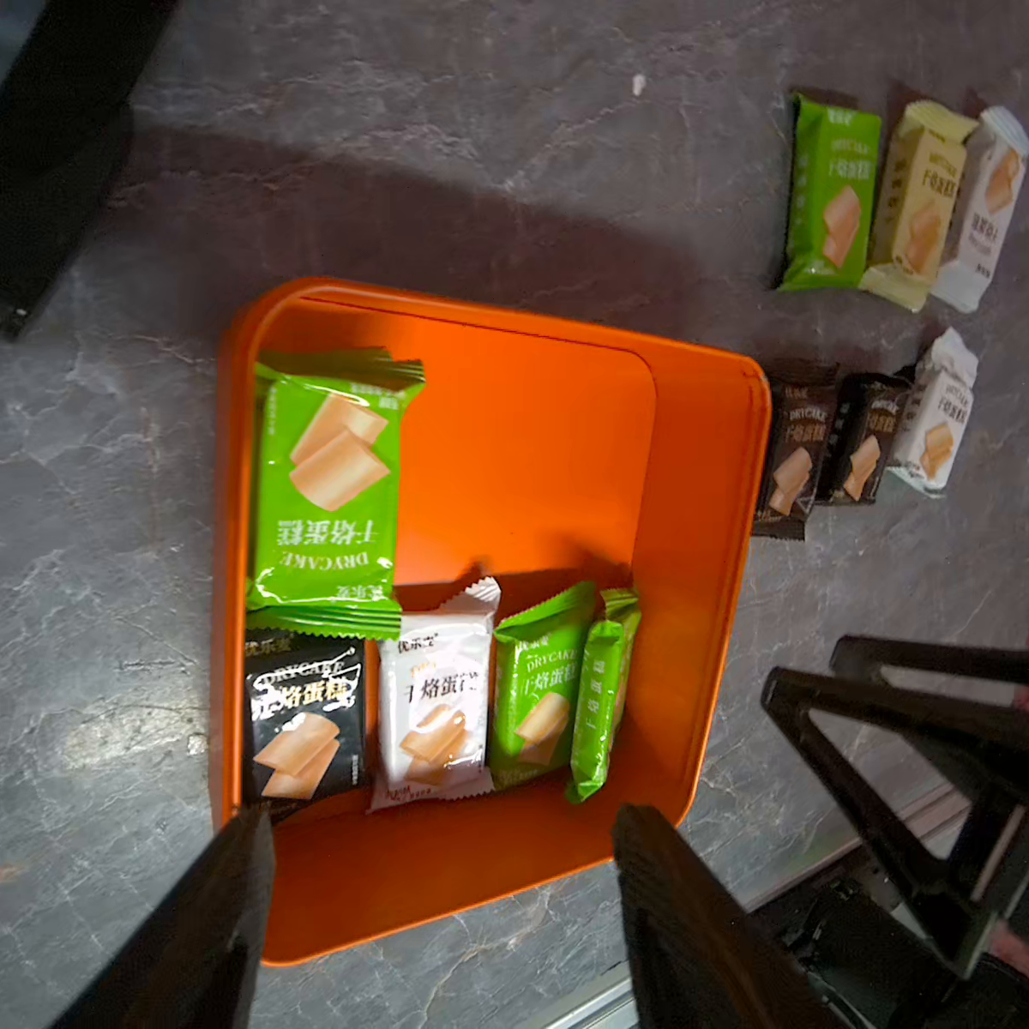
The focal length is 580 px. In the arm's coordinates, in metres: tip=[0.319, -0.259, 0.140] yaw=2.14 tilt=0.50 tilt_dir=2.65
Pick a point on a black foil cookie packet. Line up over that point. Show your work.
Black foil cookie packet: pixel (305, 673)
Spot straight below the gripper: (311, 615)
Offset right in the picture ≈ -0.001 m
Offset up in the picture ≈ -0.026 m
Picture right, in the arm's axes = (cos(yaw), sin(yaw)) = (cos(2.14), sin(2.14)) = (-0.539, 0.842)
Picture up, in the arm's axes = (-sin(yaw), cos(yaw)) = (-0.842, -0.539)
Move = offset right * picture right + offset up * picture up = -0.001 * (-0.539, 0.842) + (-0.026) * (-0.842, -0.539) = (0.022, 0.013) m
Target = tip + move = (0.319, -0.259) + (0.022, 0.013) = (0.341, -0.246) m
Distance to move = sqrt(0.022^2 + 0.013^2) = 0.026 m
Lined up before the move (within 0.02 m)? 0.026 >= 0.02, so no
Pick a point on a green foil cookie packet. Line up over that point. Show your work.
Green foil cookie packet: pixel (333, 401)
Spot straight below the gripper: (311, 615)
Offset right in the picture ≈ 0.009 m
Offset up in the picture ≈ 0.061 m
Picture right, in the arm's axes = (cos(yaw), sin(yaw)) = (cos(2.14), sin(2.14)) = (-0.539, 0.842)
Picture up, in the arm's axes = (-sin(yaw), cos(yaw)) = (-0.842, -0.539)
Move = offset right * picture right + offset up * picture up = 0.009 * (-0.539, 0.842) + 0.061 * (-0.842, -0.539) = (-0.056, -0.025) m
Target = tip + move = (0.319, -0.259) + (-0.056, -0.025) = (0.263, -0.284) m
Distance to move = sqrt((-0.056)^2 + (-0.025)^2) = 0.061 m
Lined up before the move (within 0.02 m)? 0.061 >= 0.02, so no
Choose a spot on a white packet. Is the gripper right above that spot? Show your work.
White packet: pixel (436, 662)
Spot straight below the gripper: (311, 615)
Offset right in the picture ≈ 0.050 m
Offset up in the picture ≈ -0.033 m
Picture right, in the arm's axes = (cos(yaw), sin(yaw)) = (cos(2.14), sin(2.14)) = (-0.539, 0.842)
Picture up, in the arm's axes = (-sin(yaw), cos(yaw)) = (-0.842, -0.539)
Move = offset right * picture right + offset up * picture up = 0.050 * (-0.539, 0.842) + (-0.033) * (-0.842, -0.539) = (0.001, 0.060) m
Target = tip + move = (0.319, -0.259) + (0.001, 0.060) = (0.320, -0.199) m
Distance to move = sqrt(0.001^2 + 0.060^2) = 0.060 m
Lined up (within 0.02 m)? 0.060 >= 0.02, so no
